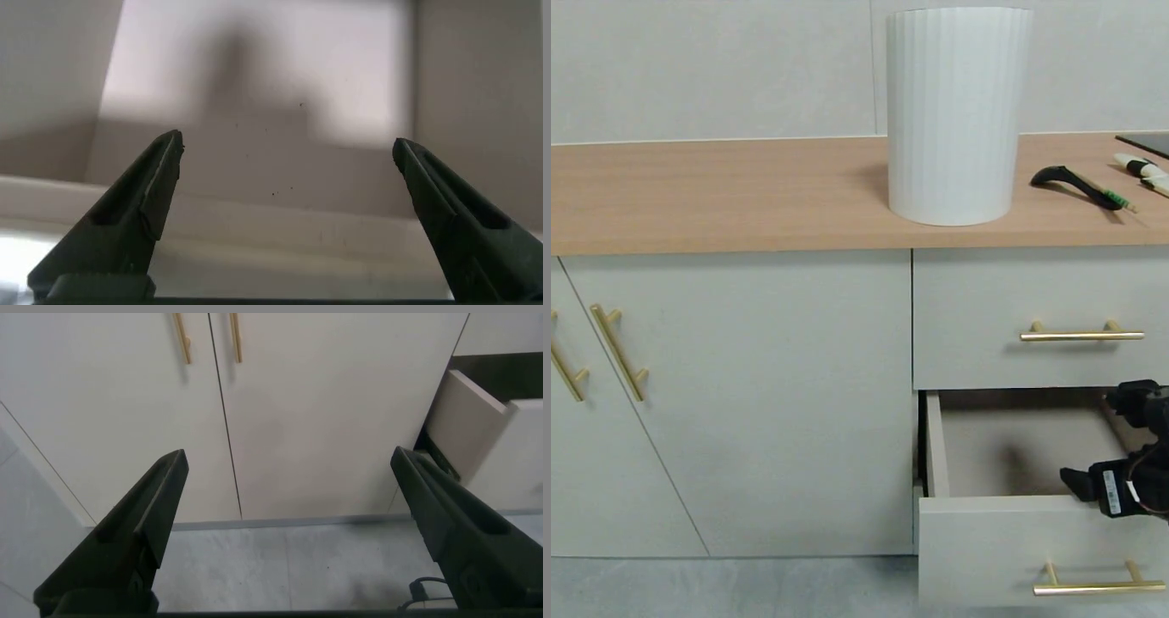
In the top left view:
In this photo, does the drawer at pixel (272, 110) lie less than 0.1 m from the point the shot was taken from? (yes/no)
no
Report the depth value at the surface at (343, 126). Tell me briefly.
The estimated depth of the surface at (343, 126) from the camera is 0.275 m.
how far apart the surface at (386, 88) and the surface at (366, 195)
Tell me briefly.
The surface at (386, 88) and the surface at (366, 195) are 0.110 m apart.
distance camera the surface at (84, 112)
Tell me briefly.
The depth of the surface at (84, 112) is 0.254 m.
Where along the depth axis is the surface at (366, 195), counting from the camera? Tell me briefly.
From where the picture was taken, the surface at (366, 195) is about 0.263 m away.
